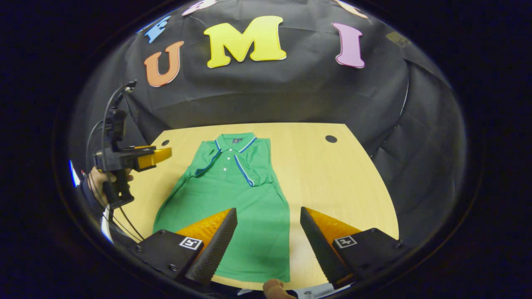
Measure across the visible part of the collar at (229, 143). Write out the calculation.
Physical span ≈ 15.8 cm
Endpoints: (216, 144), (253, 142)
Apparent span = √((253 - 216)² + (144 - 142)²) = 37 px
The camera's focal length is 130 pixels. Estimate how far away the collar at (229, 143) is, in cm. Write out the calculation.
Distance from the camera = focal length · physical span / apparent span = 130 · 15.8 / 37 = 55.5 cm
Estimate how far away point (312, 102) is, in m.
0.57
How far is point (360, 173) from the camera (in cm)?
37.7
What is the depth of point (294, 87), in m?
0.52
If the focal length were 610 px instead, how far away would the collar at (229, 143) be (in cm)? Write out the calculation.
Distance from the camera = focal length · physical span / apparent span = 610 · 15.8 / 37 = 260.5 cm
